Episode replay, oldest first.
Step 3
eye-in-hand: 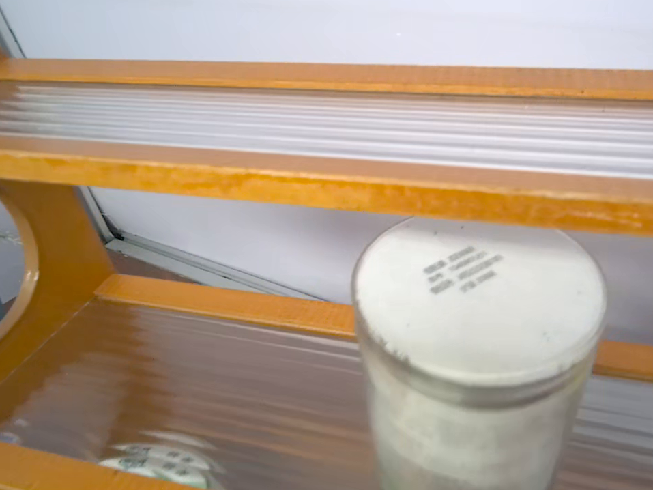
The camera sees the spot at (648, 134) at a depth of 13.6 cm.
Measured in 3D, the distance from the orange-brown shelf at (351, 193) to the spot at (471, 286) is 5.3 cm.
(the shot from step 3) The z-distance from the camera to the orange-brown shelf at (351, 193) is 12.2 cm.
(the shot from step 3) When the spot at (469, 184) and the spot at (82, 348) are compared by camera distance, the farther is the spot at (82, 348).
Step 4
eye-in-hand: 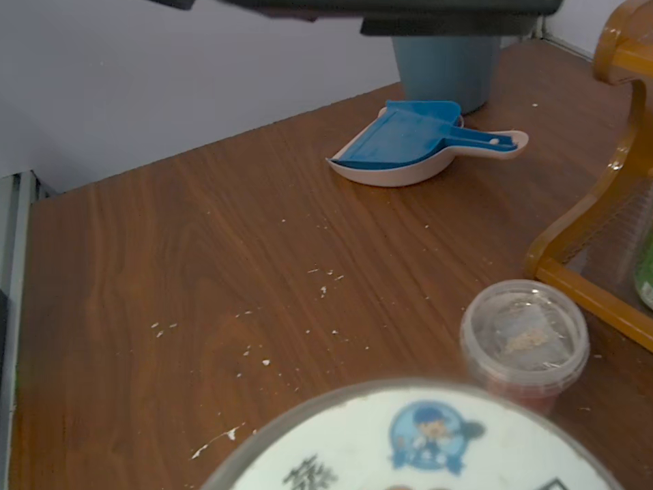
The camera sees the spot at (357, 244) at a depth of 43.8 cm.
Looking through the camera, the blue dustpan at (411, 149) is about 48.3 cm away.
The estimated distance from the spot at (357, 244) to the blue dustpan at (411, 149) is 11.8 cm.
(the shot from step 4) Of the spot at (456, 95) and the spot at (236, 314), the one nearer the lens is the spot at (236, 314).
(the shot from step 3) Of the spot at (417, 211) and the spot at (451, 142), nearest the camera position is the spot at (417, 211).
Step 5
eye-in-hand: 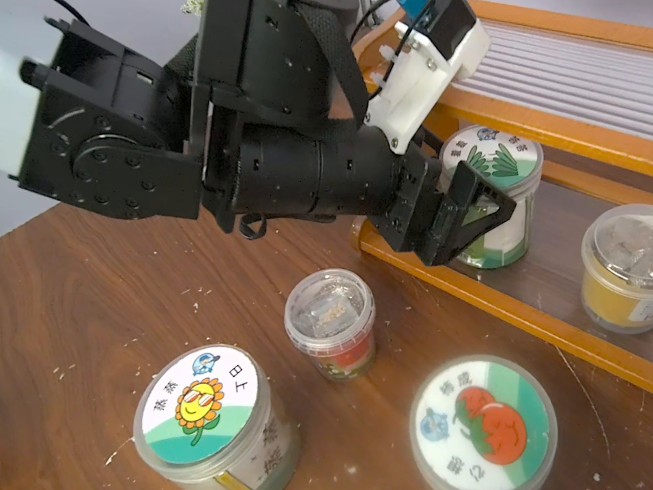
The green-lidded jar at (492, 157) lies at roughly 33.9 cm from the camera.
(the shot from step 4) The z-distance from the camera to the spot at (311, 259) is 43.3 cm.
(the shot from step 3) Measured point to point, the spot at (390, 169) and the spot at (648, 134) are 8.5 cm apart.
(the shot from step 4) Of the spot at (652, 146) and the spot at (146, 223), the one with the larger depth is the spot at (146, 223).
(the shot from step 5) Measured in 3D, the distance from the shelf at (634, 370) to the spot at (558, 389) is 5.6 cm.
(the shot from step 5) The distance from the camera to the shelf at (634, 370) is 31.5 cm.
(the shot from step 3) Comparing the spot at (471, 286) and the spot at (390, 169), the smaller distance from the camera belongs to the spot at (390, 169).
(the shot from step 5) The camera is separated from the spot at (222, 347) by 33.5 cm.
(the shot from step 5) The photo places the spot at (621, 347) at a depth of 34.1 cm.
